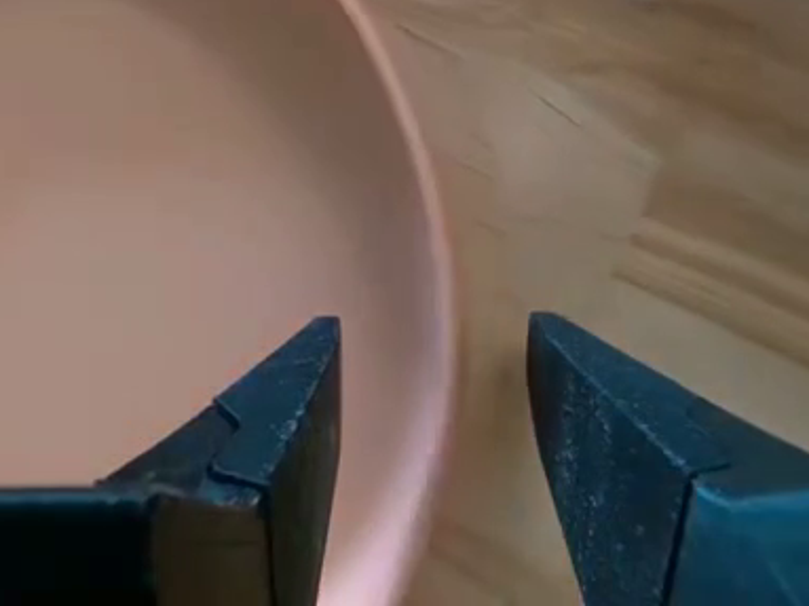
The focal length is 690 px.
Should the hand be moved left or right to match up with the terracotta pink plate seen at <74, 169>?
left

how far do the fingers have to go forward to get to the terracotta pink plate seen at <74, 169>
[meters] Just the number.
0.055

